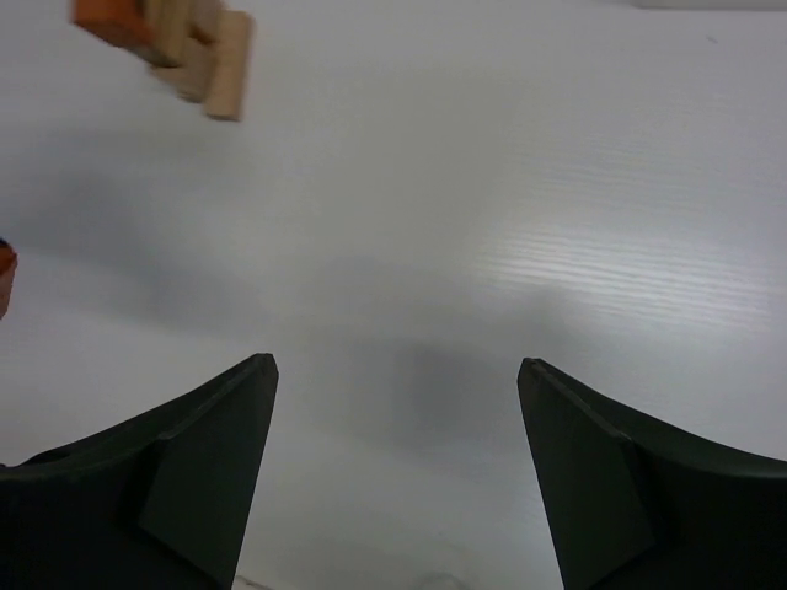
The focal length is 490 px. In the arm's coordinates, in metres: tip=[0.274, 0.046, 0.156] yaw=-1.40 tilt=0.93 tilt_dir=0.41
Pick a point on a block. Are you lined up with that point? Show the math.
Block: at (236, 25)
Where the gripper would land if lowered straight down: (474, 343)
Gap right in the picture ≈ -0.165 m
Gap up in the picture ≈ 0.228 m
Picture right, in the arm's axes = (cos(yaw), sin(yaw)) = (cos(-1.40), sin(-1.40)) = (0.170, -0.985)
Picture up, in the arm's axes = (-sin(yaw), cos(yaw)) = (0.985, 0.170)
Move = gap right × picture right + gap up × picture up = -0.165 × (0.170, -0.985) + 0.228 × (0.985, 0.170) = (0.197, 0.201) m
New position = tip + move = (0.274, 0.046) + (0.197, 0.201) = (0.471, 0.247) m
Distance to move = √(0.197² + 0.201²) = 0.281 m
Lined up (within 0.02 m)? 0.281 ≥ 0.02, so no
